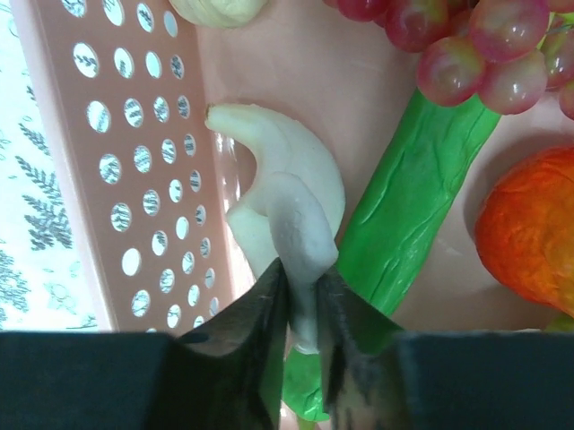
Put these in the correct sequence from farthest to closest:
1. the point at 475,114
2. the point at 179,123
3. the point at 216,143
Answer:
1. the point at 216,143
2. the point at 179,123
3. the point at 475,114

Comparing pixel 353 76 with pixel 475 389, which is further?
pixel 353 76

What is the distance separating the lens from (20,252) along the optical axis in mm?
226

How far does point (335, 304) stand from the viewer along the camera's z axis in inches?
3.72

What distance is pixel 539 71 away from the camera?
0.104 meters

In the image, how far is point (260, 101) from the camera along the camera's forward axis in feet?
0.557

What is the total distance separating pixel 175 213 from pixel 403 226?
0.086 m

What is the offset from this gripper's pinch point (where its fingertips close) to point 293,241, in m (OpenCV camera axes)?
(-0.004, -0.012, -0.028)

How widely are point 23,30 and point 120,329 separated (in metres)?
0.084

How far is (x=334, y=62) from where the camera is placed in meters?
0.159

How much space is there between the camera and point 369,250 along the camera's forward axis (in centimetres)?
15.2

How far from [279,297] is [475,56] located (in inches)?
3.38

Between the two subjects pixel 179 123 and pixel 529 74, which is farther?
pixel 179 123

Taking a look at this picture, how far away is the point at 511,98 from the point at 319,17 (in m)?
0.084

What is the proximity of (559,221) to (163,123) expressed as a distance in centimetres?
13.5

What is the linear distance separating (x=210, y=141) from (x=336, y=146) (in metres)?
0.057

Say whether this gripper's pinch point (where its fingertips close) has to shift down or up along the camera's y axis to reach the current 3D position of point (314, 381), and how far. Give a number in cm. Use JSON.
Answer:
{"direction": "down", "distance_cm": 5.4}

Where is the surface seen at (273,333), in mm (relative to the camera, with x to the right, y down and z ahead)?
(-3, 28, 90)

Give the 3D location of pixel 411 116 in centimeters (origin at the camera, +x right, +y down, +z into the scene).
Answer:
(4.5, -3.6, 13.8)

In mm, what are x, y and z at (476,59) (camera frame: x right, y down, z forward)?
(52, -43, 104)

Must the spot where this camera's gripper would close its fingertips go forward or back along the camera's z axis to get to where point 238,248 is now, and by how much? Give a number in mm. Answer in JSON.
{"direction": "forward", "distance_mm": 44}

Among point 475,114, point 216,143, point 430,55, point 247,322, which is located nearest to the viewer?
point 247,322

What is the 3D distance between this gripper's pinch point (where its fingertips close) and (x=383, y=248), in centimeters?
3.2

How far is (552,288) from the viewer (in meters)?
0.111

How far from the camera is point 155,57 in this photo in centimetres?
14.0

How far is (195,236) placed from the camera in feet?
0.536
